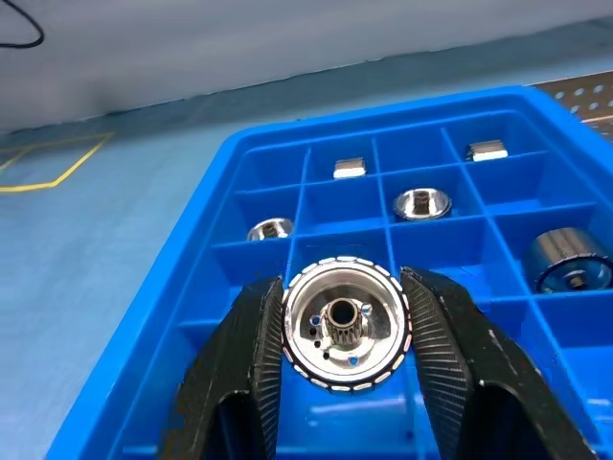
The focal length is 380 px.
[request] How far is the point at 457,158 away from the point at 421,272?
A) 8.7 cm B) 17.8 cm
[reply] B
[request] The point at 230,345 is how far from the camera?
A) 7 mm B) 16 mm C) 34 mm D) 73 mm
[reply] D
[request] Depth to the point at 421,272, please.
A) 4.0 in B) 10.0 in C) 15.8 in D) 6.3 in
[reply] A
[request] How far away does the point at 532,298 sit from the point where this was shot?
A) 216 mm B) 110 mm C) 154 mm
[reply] C
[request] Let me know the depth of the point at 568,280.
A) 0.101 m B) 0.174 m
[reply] B
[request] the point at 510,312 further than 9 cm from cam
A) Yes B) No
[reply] A
